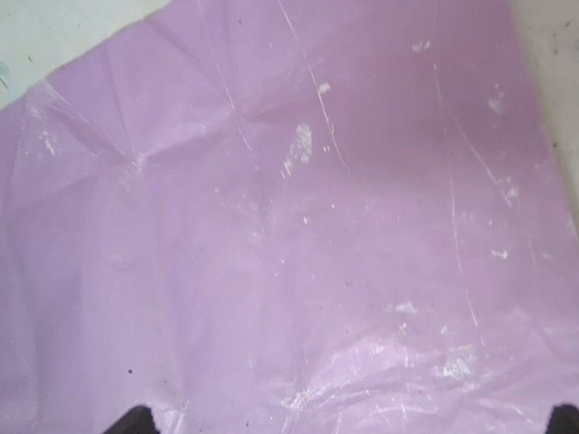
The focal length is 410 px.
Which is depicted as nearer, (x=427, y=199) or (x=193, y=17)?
(x=427, y=199)

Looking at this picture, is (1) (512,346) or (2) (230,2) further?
(2) (230,2)

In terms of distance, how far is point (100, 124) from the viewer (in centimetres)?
26.8

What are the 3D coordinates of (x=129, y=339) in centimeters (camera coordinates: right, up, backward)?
(-9.1, -6.6, -26.0)

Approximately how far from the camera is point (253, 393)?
213 millimetres

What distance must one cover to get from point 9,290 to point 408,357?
0.29m

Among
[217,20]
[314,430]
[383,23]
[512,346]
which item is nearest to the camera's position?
[512,346]

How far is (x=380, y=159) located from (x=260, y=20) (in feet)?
0.30

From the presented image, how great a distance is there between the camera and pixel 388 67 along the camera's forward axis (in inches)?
6.62

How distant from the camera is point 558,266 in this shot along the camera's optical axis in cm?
13.7

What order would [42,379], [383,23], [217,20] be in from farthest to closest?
[42,379] > [217,20] > [383,23]

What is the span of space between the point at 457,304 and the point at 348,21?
12.4 cm

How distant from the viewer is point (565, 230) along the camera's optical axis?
0.14 metres

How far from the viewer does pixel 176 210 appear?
23.7 cm

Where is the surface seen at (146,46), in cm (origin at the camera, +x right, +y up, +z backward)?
(-7.9, 9.2, -24.5)

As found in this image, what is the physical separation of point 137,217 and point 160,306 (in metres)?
0.05

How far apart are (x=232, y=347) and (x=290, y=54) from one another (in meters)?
0.14

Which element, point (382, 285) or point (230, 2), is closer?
point (382, 285)

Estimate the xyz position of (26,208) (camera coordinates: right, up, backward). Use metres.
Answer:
(-0.176, 0.007, -0.311)

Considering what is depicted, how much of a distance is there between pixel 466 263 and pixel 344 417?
8.7cm

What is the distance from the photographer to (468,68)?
150 millimetres

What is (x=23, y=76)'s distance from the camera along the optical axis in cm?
30.8

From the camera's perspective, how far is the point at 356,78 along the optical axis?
17.6 centimetres
